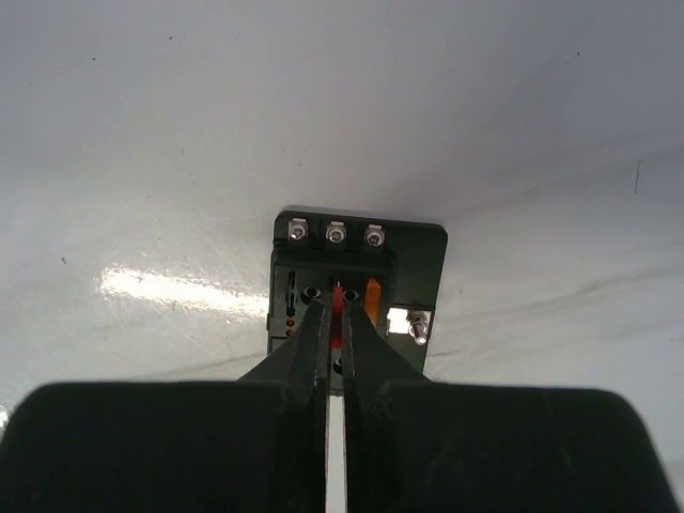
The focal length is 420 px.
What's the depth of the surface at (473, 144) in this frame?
165mm
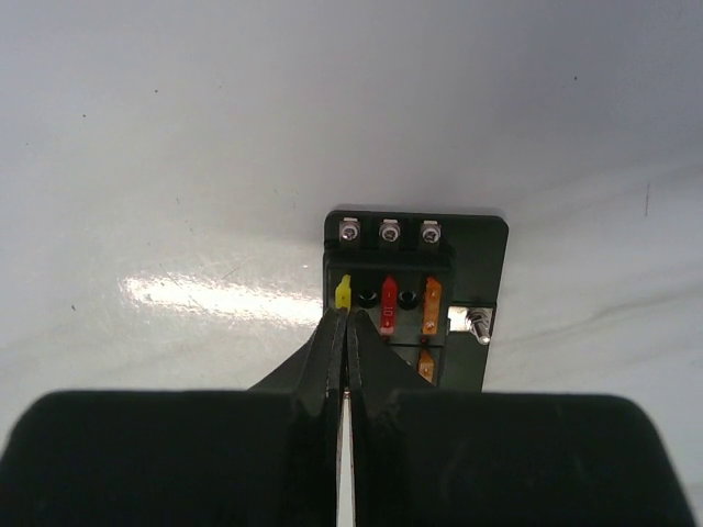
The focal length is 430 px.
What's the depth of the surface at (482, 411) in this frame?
33mm
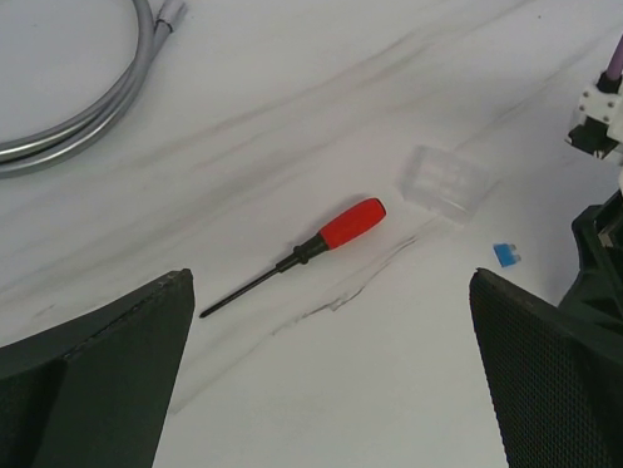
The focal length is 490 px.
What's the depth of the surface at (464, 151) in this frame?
447mm
